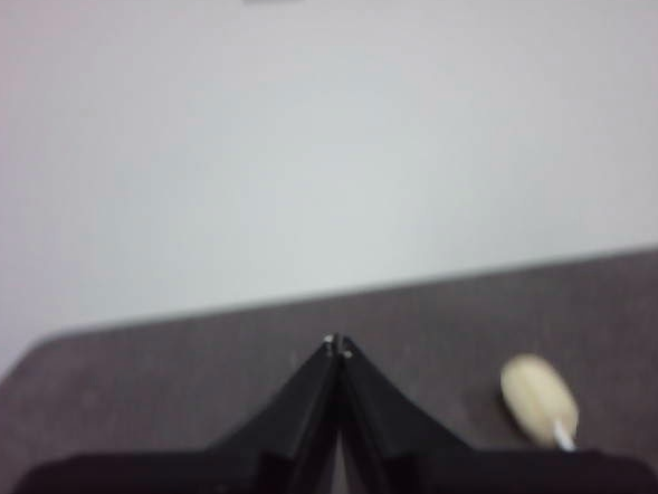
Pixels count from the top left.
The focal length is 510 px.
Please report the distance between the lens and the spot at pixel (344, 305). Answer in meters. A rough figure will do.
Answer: That's 0.79m.
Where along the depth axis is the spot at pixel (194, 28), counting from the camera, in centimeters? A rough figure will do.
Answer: Close to 69cm.
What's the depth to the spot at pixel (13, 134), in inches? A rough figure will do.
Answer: About 27in.
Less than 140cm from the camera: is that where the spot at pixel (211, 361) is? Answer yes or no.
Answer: Yes.
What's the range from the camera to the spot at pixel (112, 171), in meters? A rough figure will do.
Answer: Roughly 0.73m from the viewpoint.
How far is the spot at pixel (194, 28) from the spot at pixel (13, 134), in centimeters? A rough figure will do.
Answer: Just about 28cm.
